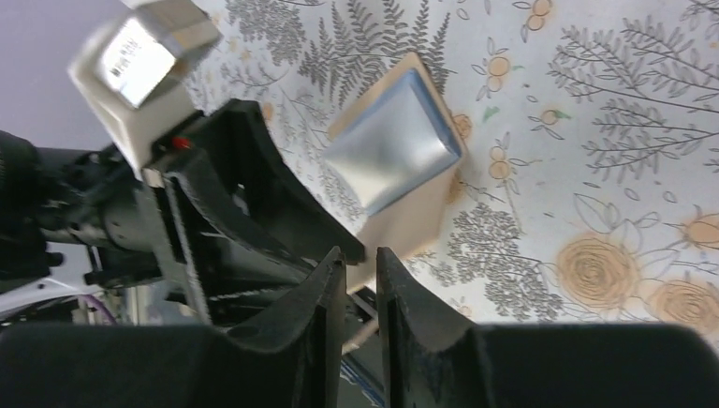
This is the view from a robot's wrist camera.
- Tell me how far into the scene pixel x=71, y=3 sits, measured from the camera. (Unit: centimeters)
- It's about 56 centimeters away.
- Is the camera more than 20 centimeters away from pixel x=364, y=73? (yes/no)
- Yes
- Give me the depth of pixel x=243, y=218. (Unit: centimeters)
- Estimated at 20 centimeters.
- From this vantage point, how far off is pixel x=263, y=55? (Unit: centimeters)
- Somewhere near 40 centimeters.
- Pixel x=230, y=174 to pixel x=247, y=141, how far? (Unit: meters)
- Roughly 0.02 meters.
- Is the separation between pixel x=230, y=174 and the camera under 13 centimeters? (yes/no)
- No
